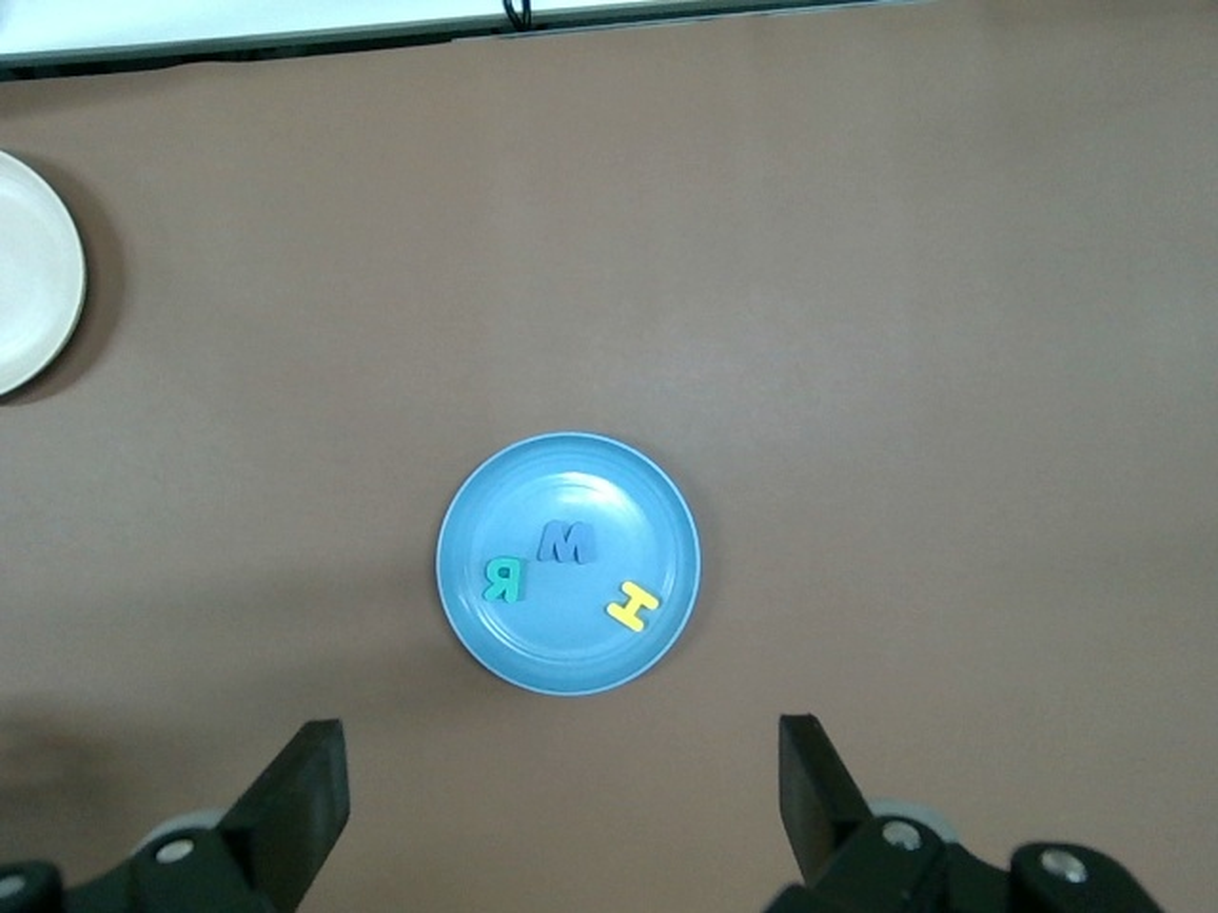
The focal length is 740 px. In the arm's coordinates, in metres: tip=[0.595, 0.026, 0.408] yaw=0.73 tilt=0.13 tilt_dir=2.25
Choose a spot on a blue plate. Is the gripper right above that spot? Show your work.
Blue plate: pixel (573, 647)
Spot straight below the gripper: (591, 545)
Offset right in the picture: about -0.015 m
Offset up in the picture: about -0.078 m
Picture right, in the arm's axes = (cos(yaw), sin(yaw)) = (cos(0.73), sin(0.73)) = (0.745, 0.667)
Picture up, in the arm's axes = (-sin(yaw), cos(yaw)) = (-0.667, 0.745)
Move = offset right * picture right + offset up * picture up = -0.015 * (0.745, 0.667) + (-0.078) * (-0.667, 0.745) = (0.041, -0.068) m
Target = tip + move = (0.595, 0.026) + (0.041, -0.068) = (0.636, -0.042) m
Length of the move = sqrt(0.041^2 + (-0.068)^2) = 0.079 m
Lined up (within 0.02 m)? 0.079 >= 0.02, so no
